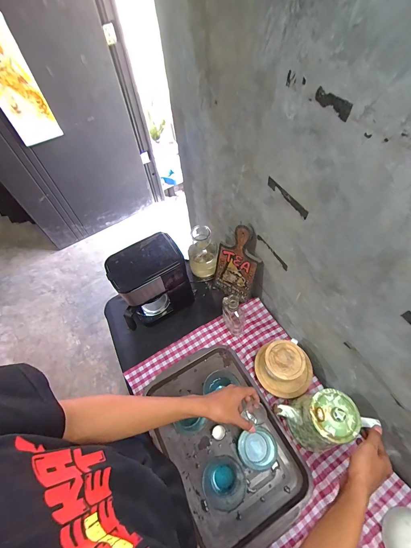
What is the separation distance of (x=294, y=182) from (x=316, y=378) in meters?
0.567

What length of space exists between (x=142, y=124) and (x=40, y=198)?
2.835 feet

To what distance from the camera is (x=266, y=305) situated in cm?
84.4

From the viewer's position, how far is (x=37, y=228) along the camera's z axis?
2.101 m

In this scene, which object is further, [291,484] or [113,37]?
[113,37]

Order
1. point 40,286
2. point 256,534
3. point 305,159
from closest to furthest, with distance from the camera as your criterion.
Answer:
point 305,159
point 256,534
point 40,286

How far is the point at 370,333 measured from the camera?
0.482 metres

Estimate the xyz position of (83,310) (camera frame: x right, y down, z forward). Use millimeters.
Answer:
(-807, 241, 1700)

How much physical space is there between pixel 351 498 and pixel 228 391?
0.250m

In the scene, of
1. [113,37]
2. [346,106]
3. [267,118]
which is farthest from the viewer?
[113,37]

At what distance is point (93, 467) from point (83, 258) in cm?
193.2

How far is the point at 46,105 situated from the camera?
126.8cm

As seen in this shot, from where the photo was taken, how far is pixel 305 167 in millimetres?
435

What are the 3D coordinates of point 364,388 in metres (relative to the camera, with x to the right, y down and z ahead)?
(0.355, 0.255, 0.574)

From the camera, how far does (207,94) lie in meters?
0.610

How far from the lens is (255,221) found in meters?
0.674

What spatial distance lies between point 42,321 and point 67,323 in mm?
157

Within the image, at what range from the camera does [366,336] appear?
49.8cm

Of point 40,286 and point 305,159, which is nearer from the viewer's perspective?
point 305,159

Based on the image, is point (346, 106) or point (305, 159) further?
point (305, 159)

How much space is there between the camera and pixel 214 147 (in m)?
0.697

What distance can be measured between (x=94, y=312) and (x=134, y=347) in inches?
37.66

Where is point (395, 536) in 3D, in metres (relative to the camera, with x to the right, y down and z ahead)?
(0.372, 0.515, 0.505)
